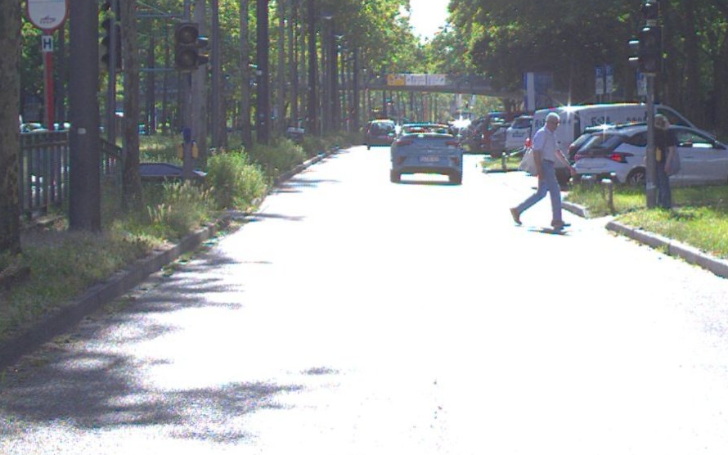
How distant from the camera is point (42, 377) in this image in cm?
1606

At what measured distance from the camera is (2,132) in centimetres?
2096

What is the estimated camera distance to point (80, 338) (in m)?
18.6

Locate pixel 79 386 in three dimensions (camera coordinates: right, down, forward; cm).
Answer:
(-158, 88, 1570)

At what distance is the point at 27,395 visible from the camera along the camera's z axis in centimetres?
1527

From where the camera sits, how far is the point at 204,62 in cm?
4432

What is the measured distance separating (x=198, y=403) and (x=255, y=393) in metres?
0.61

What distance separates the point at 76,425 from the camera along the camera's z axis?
13.9m

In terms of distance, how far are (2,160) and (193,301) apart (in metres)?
2.33

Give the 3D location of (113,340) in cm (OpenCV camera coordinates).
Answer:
(-168, 75, 1891)

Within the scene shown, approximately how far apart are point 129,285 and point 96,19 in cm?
771

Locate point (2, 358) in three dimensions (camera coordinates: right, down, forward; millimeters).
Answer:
(-2025, 730, 15799)

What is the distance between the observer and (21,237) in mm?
23512

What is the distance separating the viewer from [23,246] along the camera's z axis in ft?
76.8

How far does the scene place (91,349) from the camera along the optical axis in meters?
18.1

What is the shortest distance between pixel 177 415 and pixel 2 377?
65.4 inches
